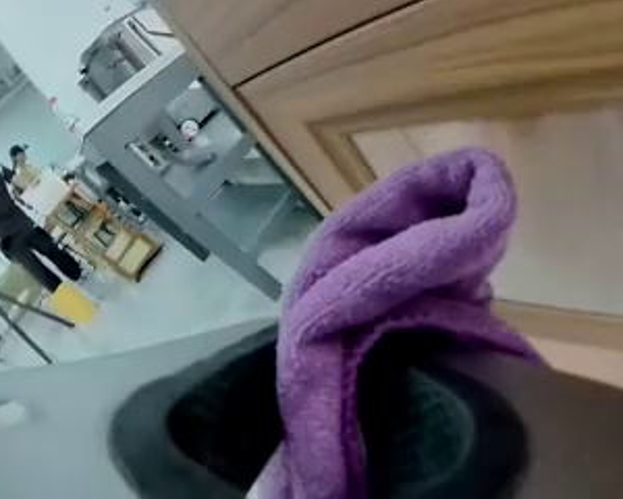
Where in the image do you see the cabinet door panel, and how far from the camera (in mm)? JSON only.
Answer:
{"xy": [597, 186], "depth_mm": 110}

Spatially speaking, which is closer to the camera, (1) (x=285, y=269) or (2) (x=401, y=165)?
(2) (x=401, y=165)

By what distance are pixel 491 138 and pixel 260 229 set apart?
37.51 inches

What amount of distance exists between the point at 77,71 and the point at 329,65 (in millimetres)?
3159

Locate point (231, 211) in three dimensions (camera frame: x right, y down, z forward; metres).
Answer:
(-0.322, -0.147, 1.245)

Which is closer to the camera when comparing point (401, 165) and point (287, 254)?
point (401, 165)

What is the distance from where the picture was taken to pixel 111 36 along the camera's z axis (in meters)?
1.706

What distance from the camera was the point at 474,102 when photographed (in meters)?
0.109

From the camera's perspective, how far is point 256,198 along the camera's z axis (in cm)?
120.0

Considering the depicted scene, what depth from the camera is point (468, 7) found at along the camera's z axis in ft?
0.246

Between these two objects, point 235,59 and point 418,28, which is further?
point 235,59

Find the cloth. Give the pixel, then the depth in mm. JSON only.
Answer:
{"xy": [374, 333], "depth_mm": 83}

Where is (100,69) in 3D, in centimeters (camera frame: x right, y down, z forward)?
(-167.9, -128.7, 190.9)

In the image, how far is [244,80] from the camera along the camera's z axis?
0.555ft

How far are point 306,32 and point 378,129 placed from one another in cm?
6.5

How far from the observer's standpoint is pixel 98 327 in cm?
195.3

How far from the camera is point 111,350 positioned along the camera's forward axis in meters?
1.670

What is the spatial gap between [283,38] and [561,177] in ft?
0.487

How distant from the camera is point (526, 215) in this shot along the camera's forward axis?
153mm
